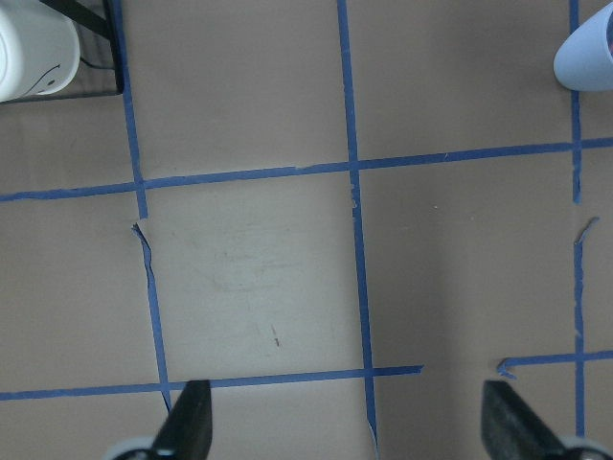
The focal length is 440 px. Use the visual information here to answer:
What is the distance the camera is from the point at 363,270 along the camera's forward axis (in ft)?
1.654

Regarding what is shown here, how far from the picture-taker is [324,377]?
20.52 inches

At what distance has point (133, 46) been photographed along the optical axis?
48.1cm

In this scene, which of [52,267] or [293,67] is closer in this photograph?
[293,67]

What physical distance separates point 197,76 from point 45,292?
1.012 ft

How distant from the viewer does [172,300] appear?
51.6 centimetres

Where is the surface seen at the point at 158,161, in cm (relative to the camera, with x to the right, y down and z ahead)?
(-17.0, -7.6, 49.6)

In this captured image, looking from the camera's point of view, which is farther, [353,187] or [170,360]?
[170,360]

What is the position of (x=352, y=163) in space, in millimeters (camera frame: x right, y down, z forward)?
(47, -73, 489)

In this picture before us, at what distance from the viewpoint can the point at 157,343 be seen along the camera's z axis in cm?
52.3

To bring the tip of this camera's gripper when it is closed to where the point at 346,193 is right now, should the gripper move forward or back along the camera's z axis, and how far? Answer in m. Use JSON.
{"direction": "forward", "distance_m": 0.333}

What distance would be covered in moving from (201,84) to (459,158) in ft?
0.961

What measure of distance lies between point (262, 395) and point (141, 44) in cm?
42.0

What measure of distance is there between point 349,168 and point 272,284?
0.158 meters

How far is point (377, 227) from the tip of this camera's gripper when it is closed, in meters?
0.348

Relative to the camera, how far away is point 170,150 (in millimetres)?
494

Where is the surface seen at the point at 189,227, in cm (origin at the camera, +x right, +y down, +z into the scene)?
(-13.8, -0.2, 50.4)

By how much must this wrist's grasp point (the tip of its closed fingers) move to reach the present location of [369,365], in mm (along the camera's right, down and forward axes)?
(57, 101, 357)

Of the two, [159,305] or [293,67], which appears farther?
[159,305]

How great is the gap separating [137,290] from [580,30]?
0.530 m

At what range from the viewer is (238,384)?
0.527 m

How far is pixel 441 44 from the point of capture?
47.1 centimetres

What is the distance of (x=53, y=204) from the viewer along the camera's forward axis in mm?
505

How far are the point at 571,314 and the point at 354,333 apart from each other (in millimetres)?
246

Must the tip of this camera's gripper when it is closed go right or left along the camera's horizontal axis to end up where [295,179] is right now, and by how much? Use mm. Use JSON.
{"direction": "left", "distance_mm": 29}
